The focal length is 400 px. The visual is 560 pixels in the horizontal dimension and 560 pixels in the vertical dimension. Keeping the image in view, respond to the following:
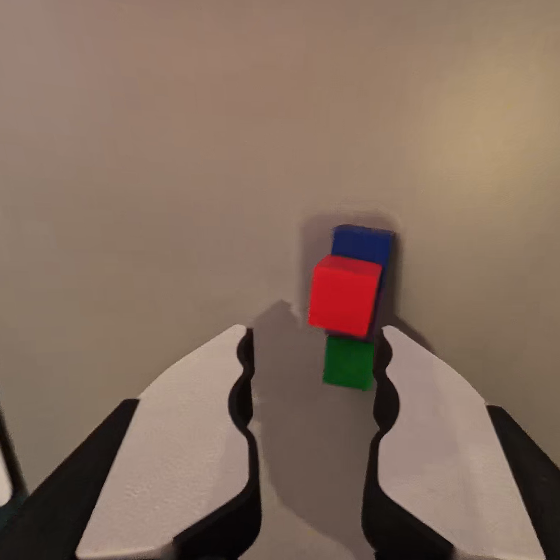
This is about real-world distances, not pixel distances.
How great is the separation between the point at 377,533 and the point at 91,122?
240mm

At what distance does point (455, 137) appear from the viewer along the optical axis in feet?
0.591

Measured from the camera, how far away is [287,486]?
0.794 ft

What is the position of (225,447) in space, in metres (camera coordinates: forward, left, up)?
(0.076, 0.011, -0.035)

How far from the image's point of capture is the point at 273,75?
0.661 feet

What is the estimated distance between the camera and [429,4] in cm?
17.6

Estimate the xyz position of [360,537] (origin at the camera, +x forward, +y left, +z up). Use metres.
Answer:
(0.231, -0.054, -0.172)

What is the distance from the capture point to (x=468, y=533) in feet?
0.182

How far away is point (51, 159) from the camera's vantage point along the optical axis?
0.815ft

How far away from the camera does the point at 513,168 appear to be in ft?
0.572

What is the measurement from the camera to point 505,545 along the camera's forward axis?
2.09 inches

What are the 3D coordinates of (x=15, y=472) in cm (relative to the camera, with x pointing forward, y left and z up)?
(32.5, 21.7, -16.3)

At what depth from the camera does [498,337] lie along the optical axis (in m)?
0.186
